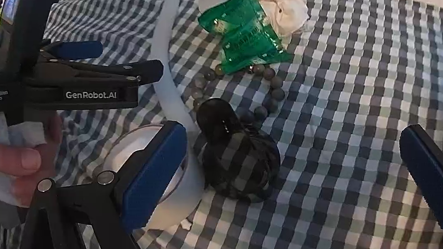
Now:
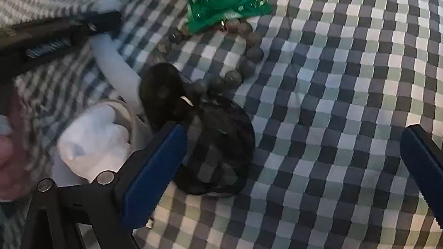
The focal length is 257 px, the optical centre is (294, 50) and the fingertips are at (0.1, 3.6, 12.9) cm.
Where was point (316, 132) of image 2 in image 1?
[326, 154]
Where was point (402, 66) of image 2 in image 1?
[392, 106]
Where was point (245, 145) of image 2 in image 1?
[271, 163]
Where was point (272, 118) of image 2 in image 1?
[292, 143]
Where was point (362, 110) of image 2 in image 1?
[360, 139]
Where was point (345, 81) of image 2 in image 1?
[348, 117]
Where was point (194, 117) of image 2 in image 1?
[230, 140]
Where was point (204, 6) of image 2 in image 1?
[236, 52]
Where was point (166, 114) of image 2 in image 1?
[207, 137]
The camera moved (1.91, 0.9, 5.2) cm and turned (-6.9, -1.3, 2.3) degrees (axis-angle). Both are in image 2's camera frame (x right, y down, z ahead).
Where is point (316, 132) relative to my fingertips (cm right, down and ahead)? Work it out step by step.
Match in image 1: (326, 154)
Lens distortion: too large to triangulate
Depth: about 14.5 cm
Right of the camera: about 1.3 cm
Down from the camera: about 4.8 cm
From the fingertips = (right, down, depth) - fingertips = (1.3, 4.8, 14.5) - (0.1, 3.6, 12.9) = (1.2, 1.2, 1.6) cm
Would closing now pinch that exact spot? maybe
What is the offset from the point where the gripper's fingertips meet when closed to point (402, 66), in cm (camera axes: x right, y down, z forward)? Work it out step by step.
Match in image 1: (392, 106)
Lens distortion: small
With the camera's turn undone = (392, 106) rotated by (6.9, 1.3, -2.3) degrees = (398, 71)
Parallax in y = 71 - 66 = 5 px, too small to triangulate
Depth: about 16.4 cm
Right of the camera: about 7.4 cm
Down from the camera: about 1.1 cm
From the fingertips = (right, down, depth) - fingertips = (7.4, 1.1, 16.4) - (0.1, 3.6, 12.9) = (7.3, -2.5, 3.5) cm
Would closing now pinch that exact spot? no
